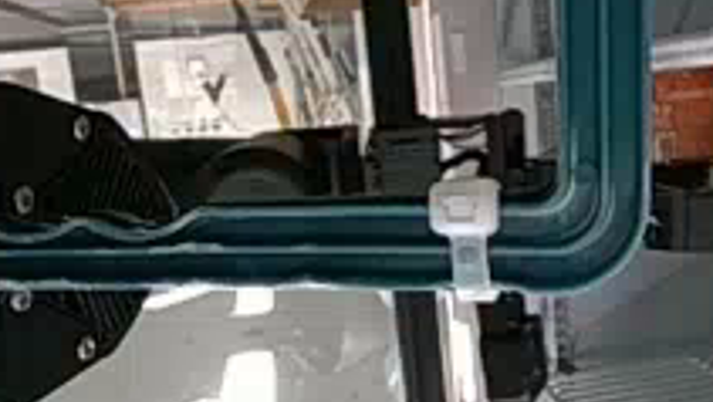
Which has more distance from the camera: the surface at (288, 380) or the surface at (653, 369)?
Answer: The surface at (288, 380).
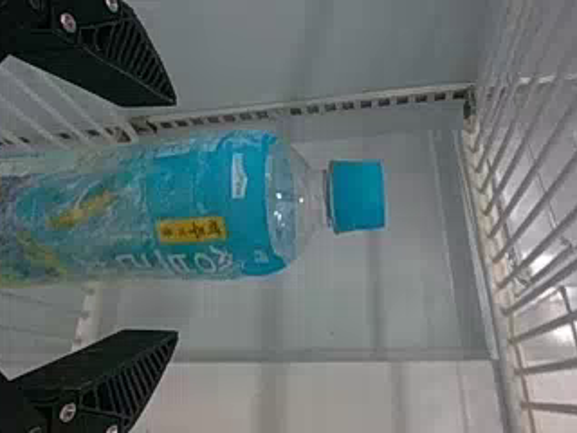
Which has more distance from the camera: the surface at (199, 78) or the surface at (15, 161)?
Answer: The surface at (199, 78).
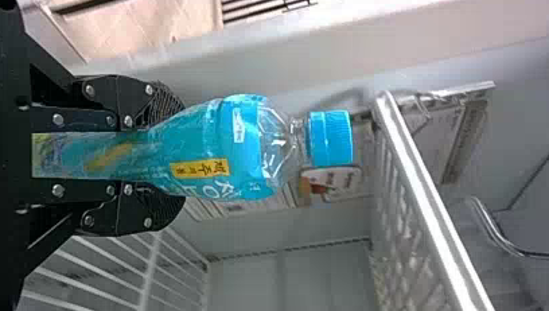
Which has more distance from the camera: the surface at (272, 259) or the surface at (183, 278)?
Answer: The surface at (272, 259).
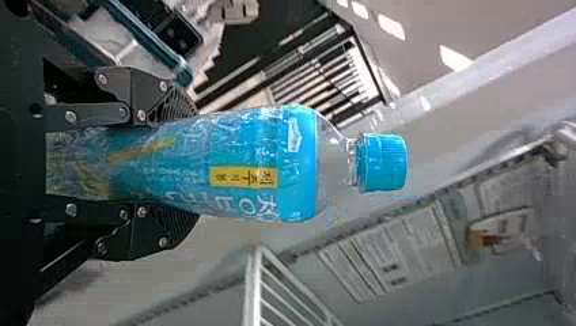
Which has more distance from the camera: the blue bottle near (258, 163) or the surface at (473, 150)?
Answer: The surface at (473, 150).
